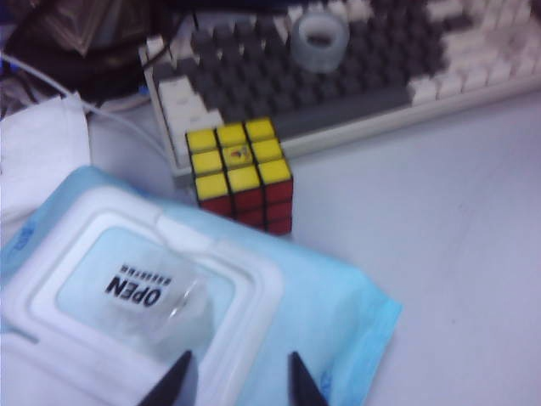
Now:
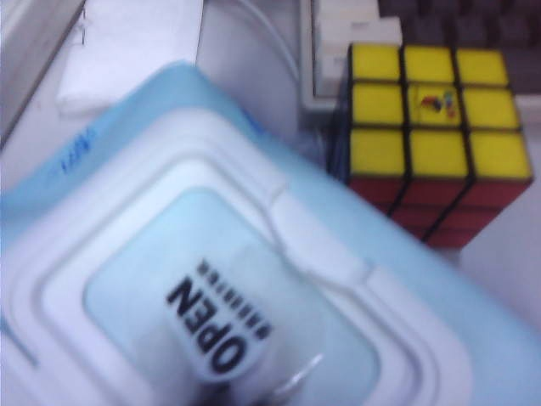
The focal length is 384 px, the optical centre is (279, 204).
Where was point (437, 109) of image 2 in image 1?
[239, 156]
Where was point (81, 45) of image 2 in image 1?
[1, 174]
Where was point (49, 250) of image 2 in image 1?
[30, 284]
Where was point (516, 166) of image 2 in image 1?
[284, 174]
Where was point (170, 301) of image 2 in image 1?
[109, 290]
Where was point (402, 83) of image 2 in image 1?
[218, 147]
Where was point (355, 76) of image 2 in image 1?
[192, 150]
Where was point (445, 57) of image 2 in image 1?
[240, 128]
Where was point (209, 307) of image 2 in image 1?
[133, 284]
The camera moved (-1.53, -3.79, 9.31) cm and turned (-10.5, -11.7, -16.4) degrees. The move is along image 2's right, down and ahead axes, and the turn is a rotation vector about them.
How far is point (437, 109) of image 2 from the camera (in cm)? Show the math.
Match in image 1: (239, 156)
Lens distortion: small
Without the rotation = (239, 156) rotated by (10.5, 11.7, 16.4) degrees = (343, 84)
Shift in x = 343 - 437 = -94 px
Pixels from centre = 343 - 279 = 64 px
Depth = (focal length × move right - pixels from centre × move ahead) / shift = (384 × (-1.53) - 64 × 9.31) / (-94) = (-587.52 - 595.84) / (-94) = -1183.36 / (-94) = 12.6 cm
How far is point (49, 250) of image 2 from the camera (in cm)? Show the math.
Match in image 1: (30, 284)
Lens distortion: small
Without the rotation = (30, 284) rotated by (10.5, 11.7, 16.4) degrees = (128, 154)
Shift in y = 154 - 250 = -96 px
Pixels from centre = 154 - 204 = -50 px
Depth = (focal length × move down - pixels from centre × move ahead) / shift = (384 × (-3.79) - (-50) × 9.31) / (-96) = (-1455.36 - (-465.5)) / (-96) = -989.86 / (-96) = 10.3 cm
